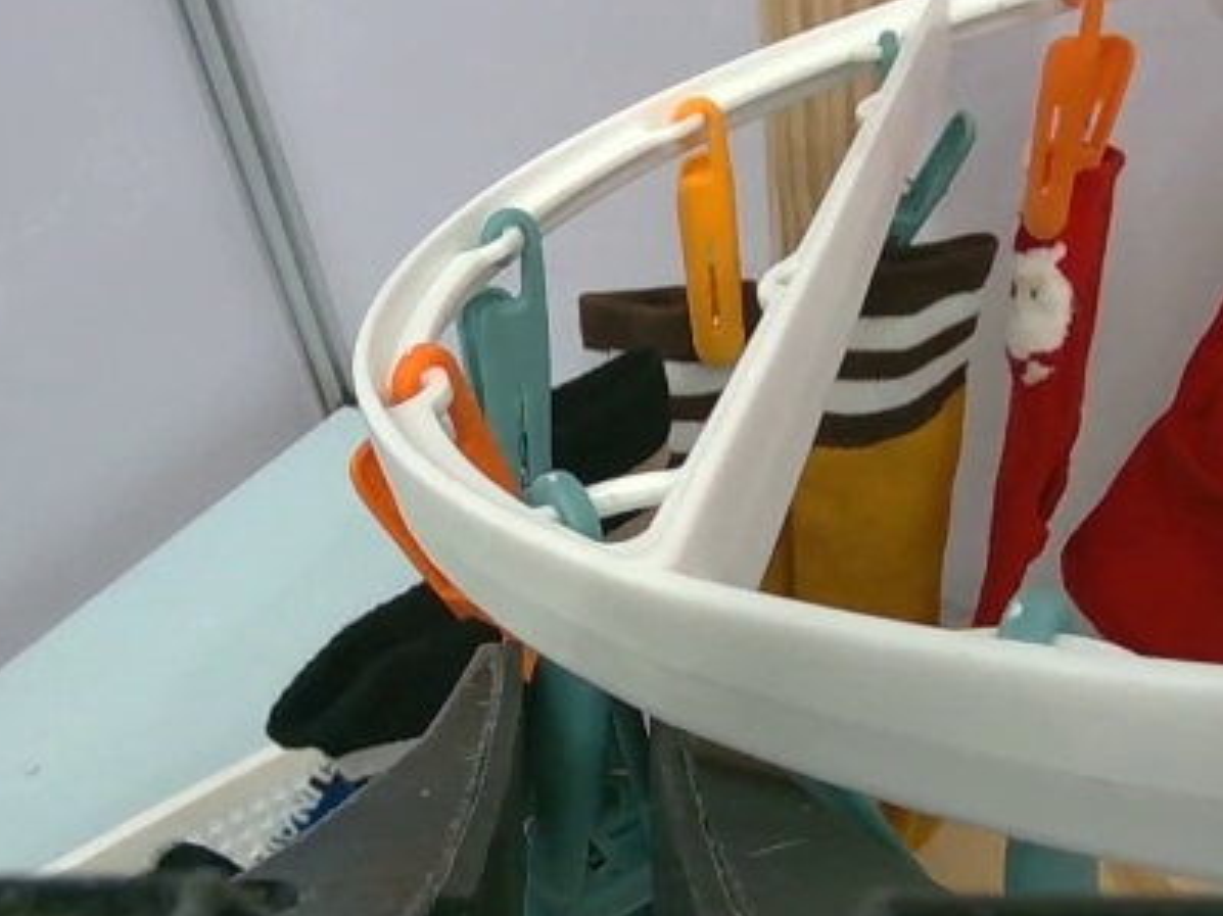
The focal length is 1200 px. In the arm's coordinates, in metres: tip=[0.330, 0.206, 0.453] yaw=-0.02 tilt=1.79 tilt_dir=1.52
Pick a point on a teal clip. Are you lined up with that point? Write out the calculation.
Teal clip: pixel (577, 715)
Where the gripper would land, going straight down: (592, 675)
Gap right in the picture ≈ 0.000 m
Gap up in the picture ≈ -0.014 m
Picture right, in the arm's axes = (cos(yaw), sin(yaw)) = (cos(-0.02), sin(-0.02)) = (1.000, -0.020)
Picture up, in the arm's axes = (-sin(yaw), cos(yaw)) = (0.020, 1.000)
Move = gap right × picture right + gap up × picture up = 0.000 × (1.000, -0.020) + (-0.014) × (0.020, 1.000) = (0.000, -0.014) m
New position = tip + move = (0.330, 0.206) + (0.000, -0.014) = (0.330, 0.192) m
Length of the move = √(0.000² + (-0.014)²) = 0.014 m
Lined up (within 0.02 m)? 0.014 < 0.02, so yes
